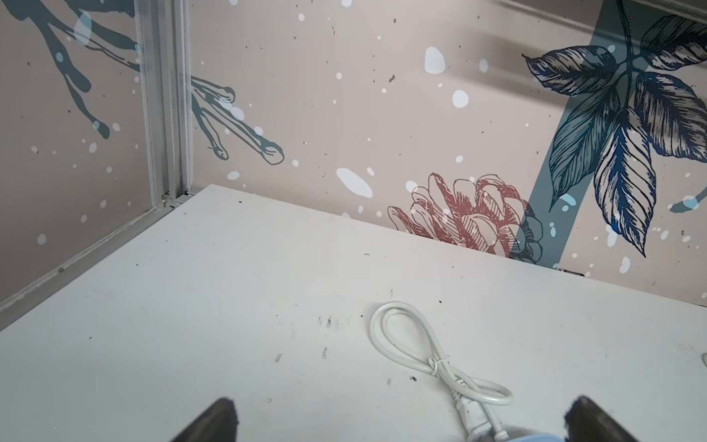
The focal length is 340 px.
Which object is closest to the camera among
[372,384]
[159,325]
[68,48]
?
[372,384]

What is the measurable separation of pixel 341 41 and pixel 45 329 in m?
0.416

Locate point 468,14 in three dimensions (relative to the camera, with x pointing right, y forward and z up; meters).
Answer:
(0.154, 0.431, 0.256)

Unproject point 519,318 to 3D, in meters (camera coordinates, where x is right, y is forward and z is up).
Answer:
(0.208, 0.401, -0.114)

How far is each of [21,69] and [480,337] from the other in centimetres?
50.5

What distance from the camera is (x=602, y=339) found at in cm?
39.2

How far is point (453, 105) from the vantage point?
479 millimetres

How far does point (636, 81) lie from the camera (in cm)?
42.7

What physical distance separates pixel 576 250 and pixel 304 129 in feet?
1.584

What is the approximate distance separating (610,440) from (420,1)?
0.484 metres

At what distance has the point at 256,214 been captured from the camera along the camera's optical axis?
1.665ft

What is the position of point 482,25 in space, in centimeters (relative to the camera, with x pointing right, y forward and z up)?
(17.4, 43.4, 24.5)

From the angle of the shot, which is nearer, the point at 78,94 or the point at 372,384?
the point at 372,384

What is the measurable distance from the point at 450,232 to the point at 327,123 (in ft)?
0.835

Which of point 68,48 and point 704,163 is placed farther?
point 704,163

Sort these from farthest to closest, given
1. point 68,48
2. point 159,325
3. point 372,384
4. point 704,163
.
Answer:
point 704,163 → point 68,48 → point 159,325 → point 372,384

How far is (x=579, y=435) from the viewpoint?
80 mm

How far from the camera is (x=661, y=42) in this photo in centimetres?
40.3

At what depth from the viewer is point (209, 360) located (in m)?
0.301

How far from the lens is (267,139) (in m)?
0.540

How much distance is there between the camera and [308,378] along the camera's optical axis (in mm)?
297

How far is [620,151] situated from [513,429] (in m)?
0.423
